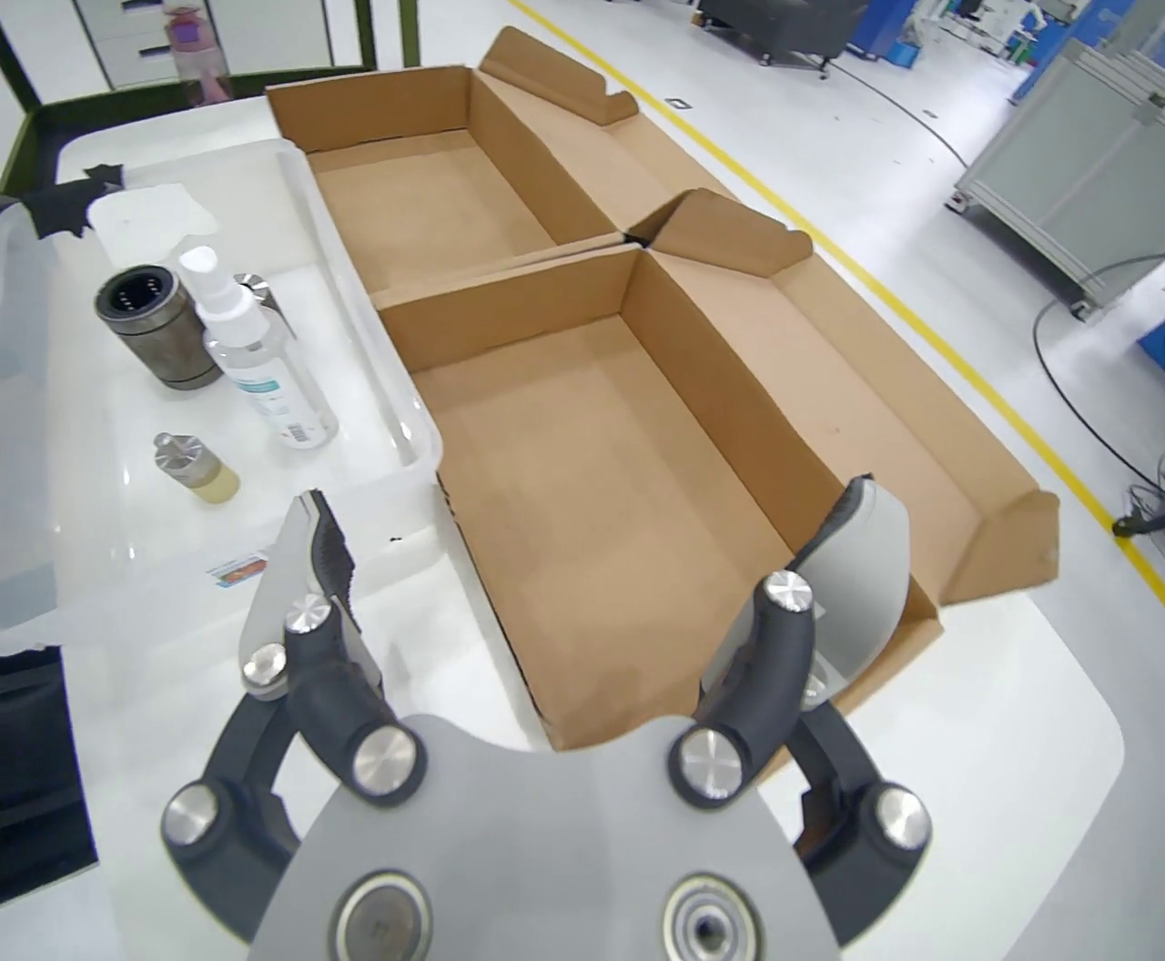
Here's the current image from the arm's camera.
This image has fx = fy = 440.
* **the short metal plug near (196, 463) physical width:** 2.6 cm
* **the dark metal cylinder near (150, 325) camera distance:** 25.9 cm
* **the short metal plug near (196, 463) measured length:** 5.5 cm
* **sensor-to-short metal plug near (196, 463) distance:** 24.5 cm
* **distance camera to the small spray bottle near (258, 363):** 22.5 cm
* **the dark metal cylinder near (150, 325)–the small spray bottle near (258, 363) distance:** 11.0 cm
